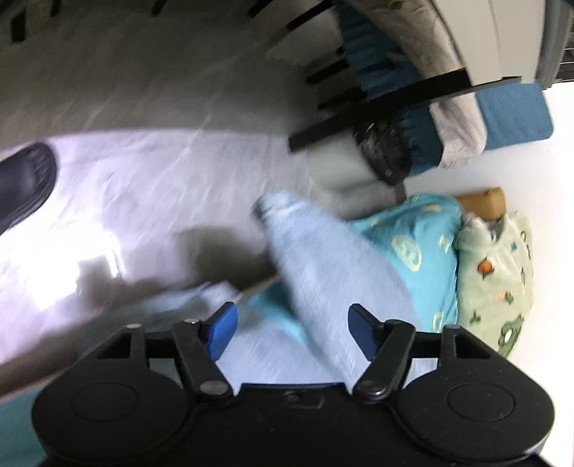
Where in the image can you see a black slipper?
[22, 180]

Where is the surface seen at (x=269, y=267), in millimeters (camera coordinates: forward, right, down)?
(671, -61, 52)

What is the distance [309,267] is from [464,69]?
1.678 feet

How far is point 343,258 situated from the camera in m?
0.277

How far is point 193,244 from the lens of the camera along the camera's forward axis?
0.536 meters

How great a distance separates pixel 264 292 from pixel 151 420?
0.751 ft

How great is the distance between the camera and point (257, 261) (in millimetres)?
649

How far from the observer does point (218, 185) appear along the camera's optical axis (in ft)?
1.924

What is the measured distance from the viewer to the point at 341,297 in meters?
0.256

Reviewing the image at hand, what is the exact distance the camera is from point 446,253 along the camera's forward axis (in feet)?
1.783

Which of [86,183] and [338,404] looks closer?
[338,404]

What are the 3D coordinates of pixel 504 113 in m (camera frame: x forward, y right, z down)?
(0.695, 0.822, -0.519)

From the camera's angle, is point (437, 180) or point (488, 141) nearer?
point (488, 141)

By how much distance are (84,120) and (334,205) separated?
76.7 centimetres

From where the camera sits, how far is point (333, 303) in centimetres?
24.8

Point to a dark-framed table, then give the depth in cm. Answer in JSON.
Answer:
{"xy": [395, 97], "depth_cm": 49.8}

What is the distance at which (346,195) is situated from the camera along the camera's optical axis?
3.077 ft

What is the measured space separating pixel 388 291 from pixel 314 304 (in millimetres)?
110

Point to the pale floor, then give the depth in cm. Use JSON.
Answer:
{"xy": [144, 180], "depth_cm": 46.4}
